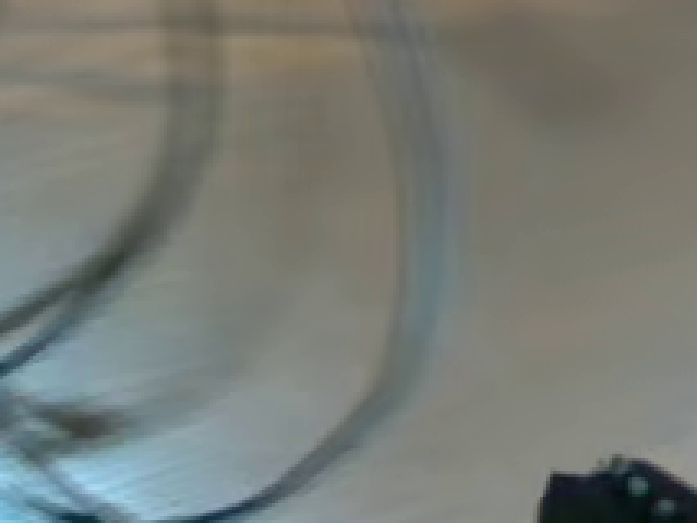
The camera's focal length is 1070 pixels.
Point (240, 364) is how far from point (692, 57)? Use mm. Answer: Around 198 mm
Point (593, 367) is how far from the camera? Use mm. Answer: Around 395 mm
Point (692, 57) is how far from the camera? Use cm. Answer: Around 40.1 cm
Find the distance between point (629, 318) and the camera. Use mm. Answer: Around 400 mm
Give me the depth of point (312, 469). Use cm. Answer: Around 34.7 cm
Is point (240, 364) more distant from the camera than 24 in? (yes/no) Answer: No
